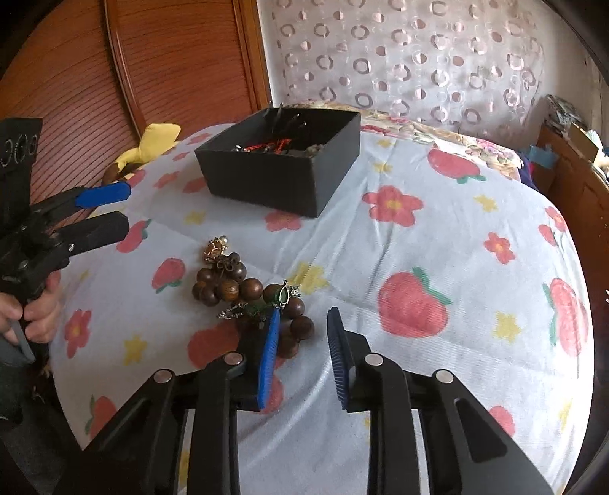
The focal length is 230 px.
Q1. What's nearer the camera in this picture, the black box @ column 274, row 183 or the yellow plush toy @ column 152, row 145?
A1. The black box.

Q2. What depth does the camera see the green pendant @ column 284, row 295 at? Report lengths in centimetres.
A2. 13.1 cm.

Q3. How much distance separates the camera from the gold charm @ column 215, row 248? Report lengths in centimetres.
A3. 17.3 cm.

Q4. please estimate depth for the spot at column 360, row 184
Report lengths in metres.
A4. 0.219 m.

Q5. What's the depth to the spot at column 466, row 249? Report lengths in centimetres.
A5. 15.5 cm.

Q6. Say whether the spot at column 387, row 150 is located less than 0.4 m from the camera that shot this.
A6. Yes.

